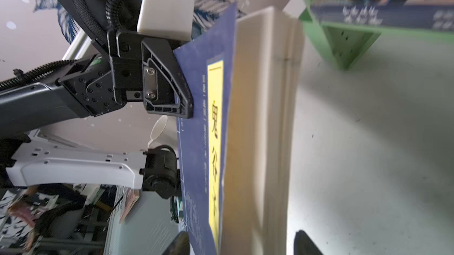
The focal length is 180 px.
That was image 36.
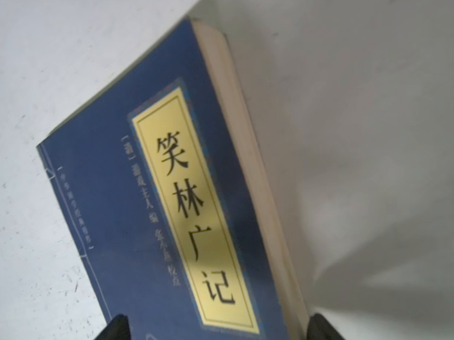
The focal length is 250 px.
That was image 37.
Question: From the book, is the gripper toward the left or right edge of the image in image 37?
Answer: right

